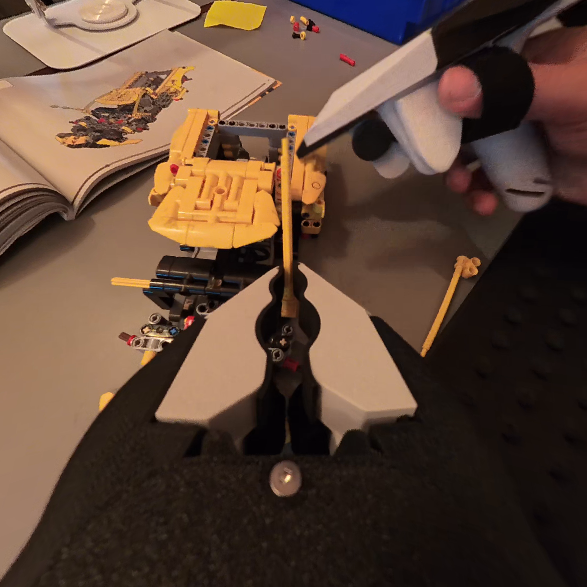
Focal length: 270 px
How far does the thin yellow rod at (287, 214) lie from the point of view of this shot?
A: 29.7 centimetres
B: 20.4 centimetres
C: 14.0 centimetres
C: 14.0 centimetres
What depth does the camera see the spot at pixel (135, 392) at?
A: 7.0 centimetres
B: 3.6 centimetres
C: 1.9 centimetres
A: 7.0 centimetres
Along the viewing direction, how far away is the yellow model at (214, 200)?
A: 4.4 centimetres
B: 14.8 centimetres
C: 27.2 centimetres
D: 8.1 centimetres
B: 14.8 centimetres
Which is the more faraway one, the spot at pixel (253, 496) or the spot at pixel (175, 323)?
A: the spot at pixel (253, 496)
B: the spot at pixel (175, 323)
B: the spot at pixel (175, 323)
What's the camera depth reading for the spot at pixel (79, 273)?
A: 40.2 centimetres
B: 20.2 centimetres
B: 20.2 centimetres
